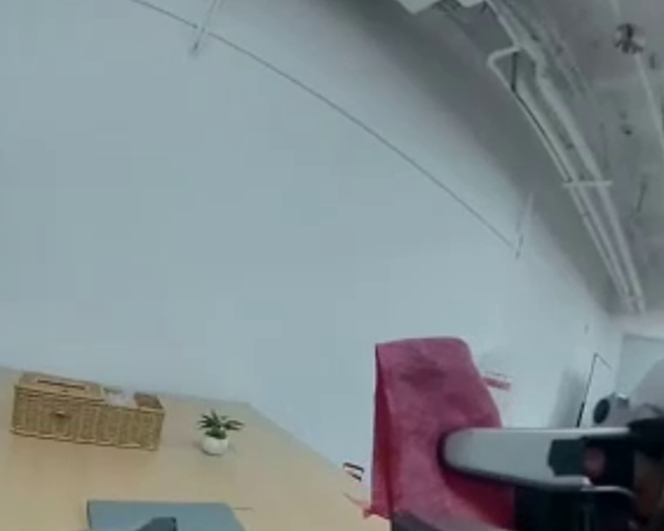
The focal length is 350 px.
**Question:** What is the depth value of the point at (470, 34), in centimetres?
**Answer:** 225.2 centimetres

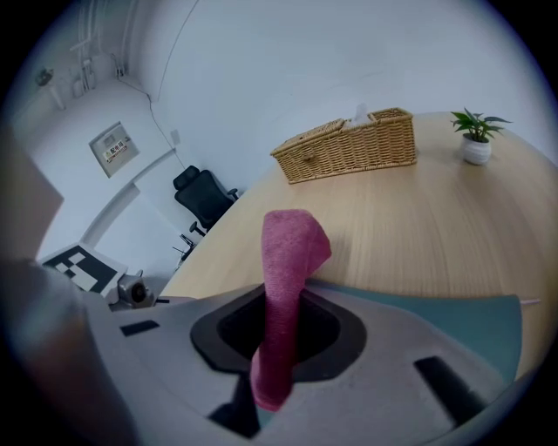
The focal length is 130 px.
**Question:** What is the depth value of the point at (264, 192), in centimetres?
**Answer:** 40.3 centimetres

